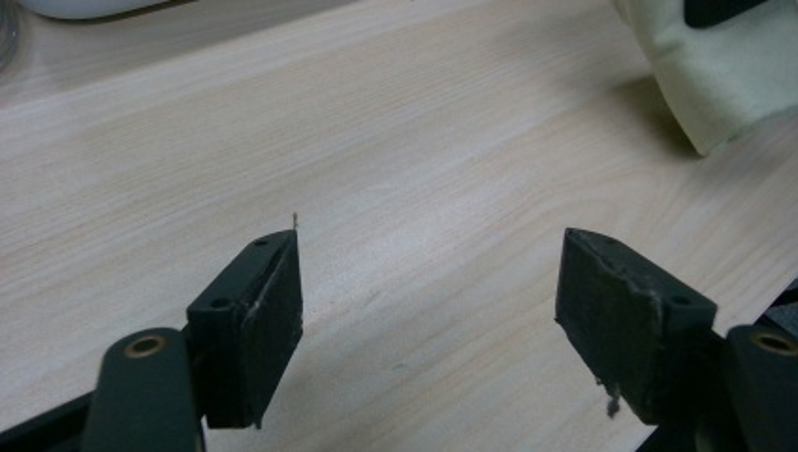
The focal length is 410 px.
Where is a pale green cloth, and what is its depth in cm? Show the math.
Location: (723, 64)
Edge pixels: (704, 29), (704, 153)
Apparent size = 153 - 29 = 124 px
Physical size: about 5.0 cm
Distance from the camera = focal length * physical size / apparent size = 410 * 5.0 / 124 = 16.5 cm
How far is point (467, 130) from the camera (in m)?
0.173
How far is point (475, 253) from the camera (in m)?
0.145
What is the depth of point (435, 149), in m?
0.165
